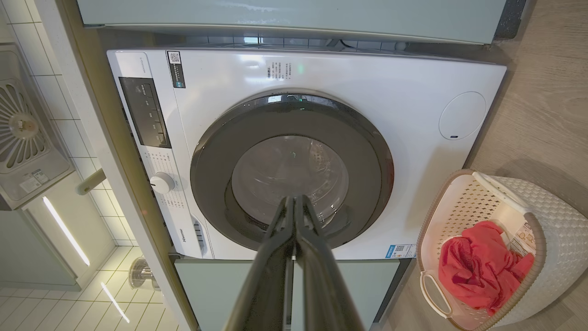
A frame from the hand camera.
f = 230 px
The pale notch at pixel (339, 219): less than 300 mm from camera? No
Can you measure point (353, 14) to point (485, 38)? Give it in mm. Around 277 mm
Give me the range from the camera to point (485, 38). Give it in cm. Around 42.8 cm
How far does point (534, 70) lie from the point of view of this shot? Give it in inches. Around 16.6 in
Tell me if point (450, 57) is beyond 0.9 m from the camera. No
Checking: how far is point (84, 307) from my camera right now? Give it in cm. Around 122.5 cm
